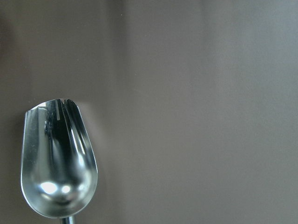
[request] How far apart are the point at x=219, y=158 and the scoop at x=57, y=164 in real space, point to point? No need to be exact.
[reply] about 9 inches
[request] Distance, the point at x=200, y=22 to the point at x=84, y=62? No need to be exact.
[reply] about 6 inches
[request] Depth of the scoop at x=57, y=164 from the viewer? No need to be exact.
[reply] about 11 inches
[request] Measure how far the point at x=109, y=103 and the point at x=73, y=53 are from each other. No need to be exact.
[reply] about 3 inches
